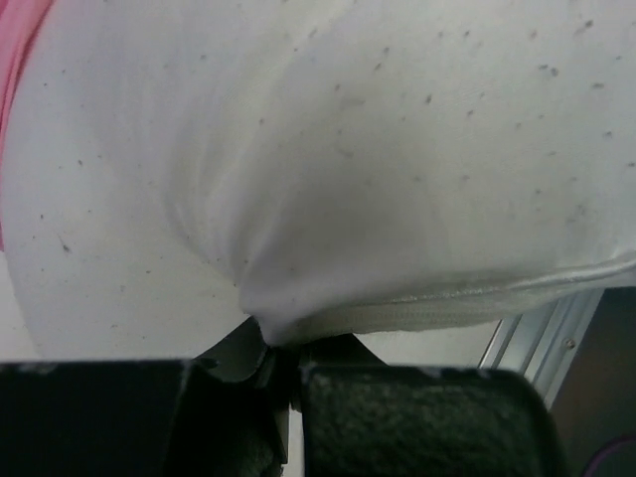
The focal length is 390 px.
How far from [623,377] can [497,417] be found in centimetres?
51.1

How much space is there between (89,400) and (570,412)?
0.499 m

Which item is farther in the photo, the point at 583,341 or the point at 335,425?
the point at 583,341

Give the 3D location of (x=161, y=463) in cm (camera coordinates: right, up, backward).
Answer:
(-1.2, -1.7, -3.0)

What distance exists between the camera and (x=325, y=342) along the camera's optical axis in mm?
89

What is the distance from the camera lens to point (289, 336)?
0.095 meters

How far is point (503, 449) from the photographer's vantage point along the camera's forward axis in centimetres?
2.9

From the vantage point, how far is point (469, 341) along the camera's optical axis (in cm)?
40.3

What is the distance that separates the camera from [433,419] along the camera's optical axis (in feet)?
0.100

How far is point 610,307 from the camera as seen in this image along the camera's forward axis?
41.7 cm

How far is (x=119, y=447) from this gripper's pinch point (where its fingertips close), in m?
0.121

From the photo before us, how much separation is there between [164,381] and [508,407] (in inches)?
1.12

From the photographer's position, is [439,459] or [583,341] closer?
[439,459]

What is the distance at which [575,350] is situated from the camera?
411 mm

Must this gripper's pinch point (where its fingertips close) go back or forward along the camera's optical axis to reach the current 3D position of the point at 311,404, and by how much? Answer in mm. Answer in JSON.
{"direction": "back", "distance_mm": 117}

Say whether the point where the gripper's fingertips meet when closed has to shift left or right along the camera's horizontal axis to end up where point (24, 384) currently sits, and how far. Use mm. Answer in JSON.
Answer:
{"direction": "left", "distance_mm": 20}

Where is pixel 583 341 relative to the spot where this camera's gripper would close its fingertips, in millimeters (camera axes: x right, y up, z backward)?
(291, -88, -263)

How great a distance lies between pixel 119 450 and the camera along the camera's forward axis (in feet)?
0.096

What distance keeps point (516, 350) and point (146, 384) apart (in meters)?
0.447

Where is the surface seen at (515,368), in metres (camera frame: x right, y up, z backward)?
(0.208, -0.131, -0.405)

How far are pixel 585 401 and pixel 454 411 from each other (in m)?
0.490

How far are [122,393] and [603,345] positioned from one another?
510 mm

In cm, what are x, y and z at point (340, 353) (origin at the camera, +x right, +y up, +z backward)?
(0.5, -2.3, -8.1)

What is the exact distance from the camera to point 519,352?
1.333 feet
